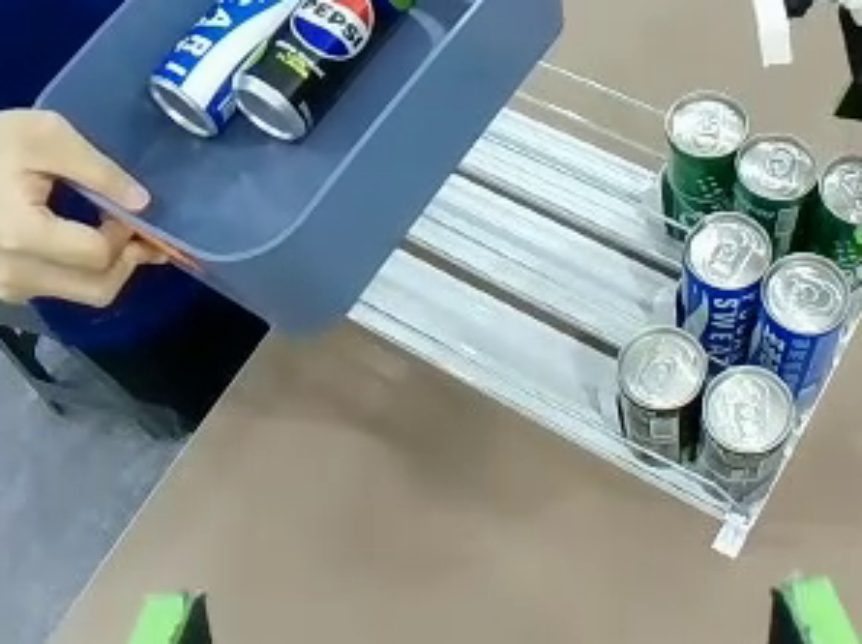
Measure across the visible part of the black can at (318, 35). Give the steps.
True span ≈ 4.8 cm
Edge pixels: (293, 15), (359, 68)
Span in the image = √((359 − 293)² + (68 − 15)²) = 85 px
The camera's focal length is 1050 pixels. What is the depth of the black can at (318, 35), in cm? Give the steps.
Distance from the camera = focal length × true span / span in the image = 1050 × 4.8 / 85 = 59.3 cm
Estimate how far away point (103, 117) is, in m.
0.57
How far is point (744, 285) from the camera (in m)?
0.58
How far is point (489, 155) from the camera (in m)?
0.81
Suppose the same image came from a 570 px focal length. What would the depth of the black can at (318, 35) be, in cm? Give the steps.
Distance from the camera = focal length × true span / span in the image = 570 × 4.8 / 85 = 32.2 cm
